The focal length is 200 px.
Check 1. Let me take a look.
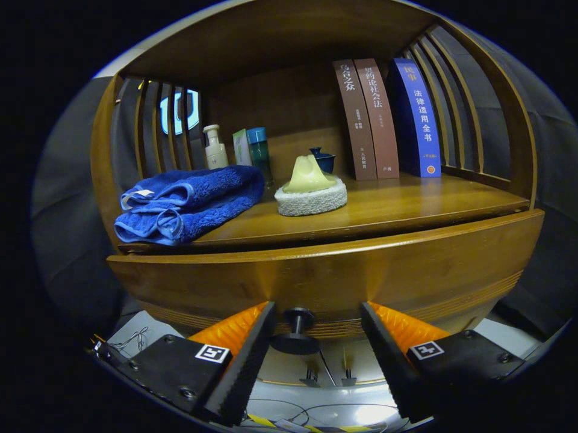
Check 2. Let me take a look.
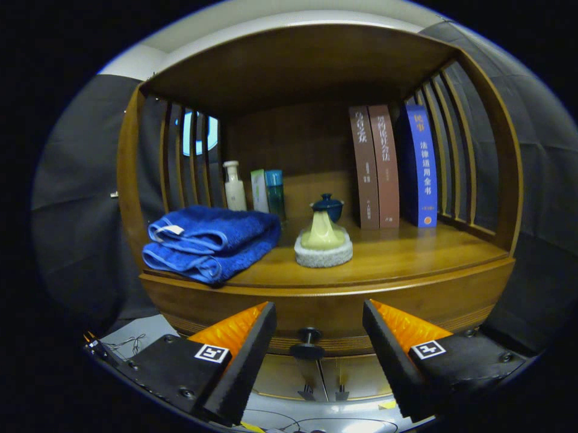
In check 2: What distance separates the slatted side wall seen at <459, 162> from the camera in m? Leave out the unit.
0.237
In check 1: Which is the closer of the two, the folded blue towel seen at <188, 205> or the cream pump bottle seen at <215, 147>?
folded blue towel
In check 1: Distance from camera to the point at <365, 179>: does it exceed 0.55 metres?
no
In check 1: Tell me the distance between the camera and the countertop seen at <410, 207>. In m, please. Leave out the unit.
0.144
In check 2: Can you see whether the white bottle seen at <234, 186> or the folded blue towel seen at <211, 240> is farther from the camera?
white bottle
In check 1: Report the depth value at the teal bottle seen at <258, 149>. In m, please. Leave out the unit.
0.360
